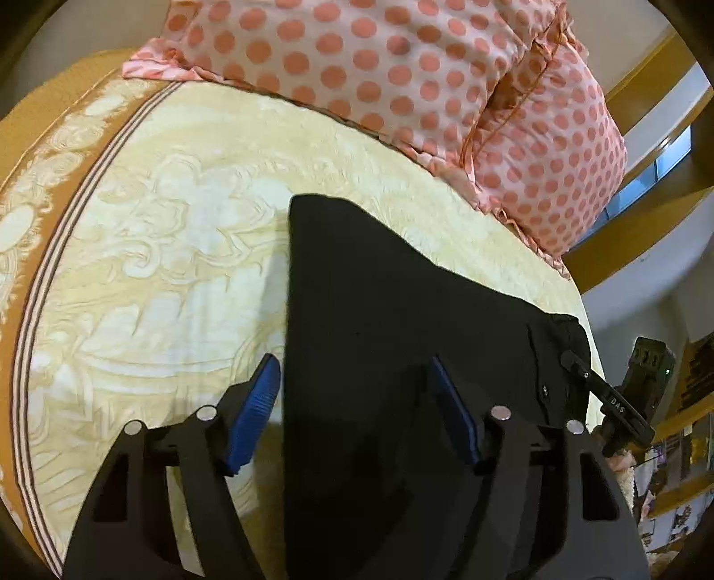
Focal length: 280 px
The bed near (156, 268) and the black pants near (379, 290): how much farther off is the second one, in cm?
4.3
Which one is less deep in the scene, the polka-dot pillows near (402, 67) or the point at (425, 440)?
point at (425, 440)
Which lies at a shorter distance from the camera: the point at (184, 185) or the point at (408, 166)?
point at (184, 185)
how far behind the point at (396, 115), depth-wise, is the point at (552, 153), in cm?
4.4
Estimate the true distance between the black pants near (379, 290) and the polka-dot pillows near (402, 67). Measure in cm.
28.5
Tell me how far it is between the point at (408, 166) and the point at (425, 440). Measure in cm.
30.7
